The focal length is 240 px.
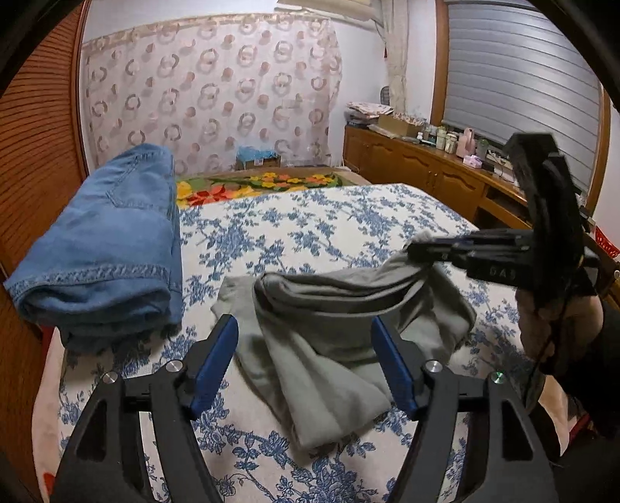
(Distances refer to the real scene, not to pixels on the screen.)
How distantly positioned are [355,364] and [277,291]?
0.245 feet

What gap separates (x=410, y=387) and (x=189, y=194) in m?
1.242

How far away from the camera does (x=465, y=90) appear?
116.9cm

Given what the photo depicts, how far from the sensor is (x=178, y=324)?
0.623ft

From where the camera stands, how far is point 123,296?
13.9cm

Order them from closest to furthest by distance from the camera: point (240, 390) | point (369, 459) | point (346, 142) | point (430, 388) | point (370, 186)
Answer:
point (430, 388), point (369, 459), point (240, 390), point (370, 186), point (346, 142)

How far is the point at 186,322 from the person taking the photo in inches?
7.62

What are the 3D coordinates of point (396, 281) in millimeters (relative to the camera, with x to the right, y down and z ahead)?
(69, 16, 171)

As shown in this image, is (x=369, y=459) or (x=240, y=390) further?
(x=240, y=390)

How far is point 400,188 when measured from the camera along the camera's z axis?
0.501 m

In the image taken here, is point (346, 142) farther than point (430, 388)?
Yes

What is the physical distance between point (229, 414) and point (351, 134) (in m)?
2.316

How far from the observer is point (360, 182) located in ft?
4.337

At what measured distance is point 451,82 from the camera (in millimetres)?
1253

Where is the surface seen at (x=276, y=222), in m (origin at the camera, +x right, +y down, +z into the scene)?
(-0.040, -0.054, 0.337)

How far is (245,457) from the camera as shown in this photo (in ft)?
0.365

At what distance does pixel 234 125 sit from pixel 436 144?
162.5 centimetres
